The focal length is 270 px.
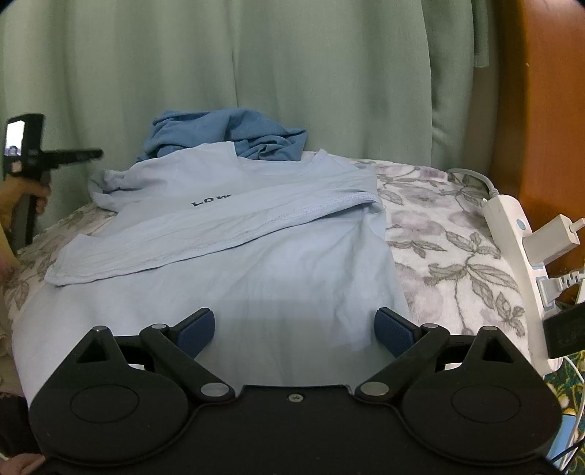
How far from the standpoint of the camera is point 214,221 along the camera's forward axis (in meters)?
0.266

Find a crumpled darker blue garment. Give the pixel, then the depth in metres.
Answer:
(227, 132), 0.484 metres

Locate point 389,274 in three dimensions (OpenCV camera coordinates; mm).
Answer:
(68, 22, 189)

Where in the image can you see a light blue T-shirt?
(255, 263)

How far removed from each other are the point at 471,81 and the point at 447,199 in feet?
0.670

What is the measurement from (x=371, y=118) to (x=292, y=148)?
0.501ft

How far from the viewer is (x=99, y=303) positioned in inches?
7.07

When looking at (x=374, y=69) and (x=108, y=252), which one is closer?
(x=108, y=252)

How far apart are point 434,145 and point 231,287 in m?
0.402

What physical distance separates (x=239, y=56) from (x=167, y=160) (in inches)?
12.08

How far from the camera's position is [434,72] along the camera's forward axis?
33.1cm

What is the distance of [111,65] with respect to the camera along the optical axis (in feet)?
1.370

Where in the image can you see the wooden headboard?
[548,109]

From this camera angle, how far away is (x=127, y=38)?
40.9 cm

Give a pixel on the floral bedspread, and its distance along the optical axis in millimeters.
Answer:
[438,238], 244 millimeters

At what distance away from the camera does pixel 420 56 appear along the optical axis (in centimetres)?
32.1

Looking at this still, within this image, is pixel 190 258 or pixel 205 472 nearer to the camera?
pixel 205 472

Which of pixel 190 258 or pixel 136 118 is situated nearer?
pixel 190 258

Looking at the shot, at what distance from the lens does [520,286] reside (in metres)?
0.188

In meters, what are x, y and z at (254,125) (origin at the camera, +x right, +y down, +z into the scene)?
(-0.079, -0.229, 0.495)

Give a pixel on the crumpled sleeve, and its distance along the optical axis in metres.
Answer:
(104, 182), 0.375 metres

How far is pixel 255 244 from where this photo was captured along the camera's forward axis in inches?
9.10

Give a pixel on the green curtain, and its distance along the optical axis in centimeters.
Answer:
(292, 73), 44.2 centimeters
